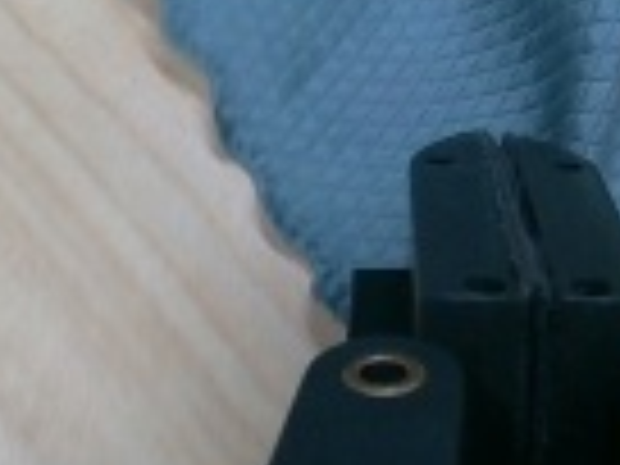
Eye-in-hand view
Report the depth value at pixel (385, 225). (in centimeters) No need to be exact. 10 centimeters.
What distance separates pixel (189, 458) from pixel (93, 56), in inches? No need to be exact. That's roughly 2 inches.
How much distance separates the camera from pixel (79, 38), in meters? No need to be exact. That's 0.13 meters.
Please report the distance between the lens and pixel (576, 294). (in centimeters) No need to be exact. Around 8 centimeters.
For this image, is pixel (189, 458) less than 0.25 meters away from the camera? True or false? true
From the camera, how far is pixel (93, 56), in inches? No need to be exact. Estimated at 5 inches.
